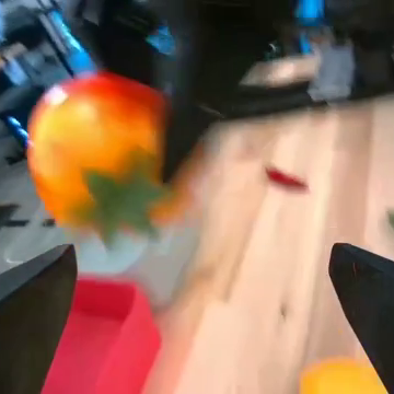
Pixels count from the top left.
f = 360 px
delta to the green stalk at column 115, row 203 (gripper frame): 3.2 centimeters to the left; 0.6 centimeters up; 3.6 centimeters forward
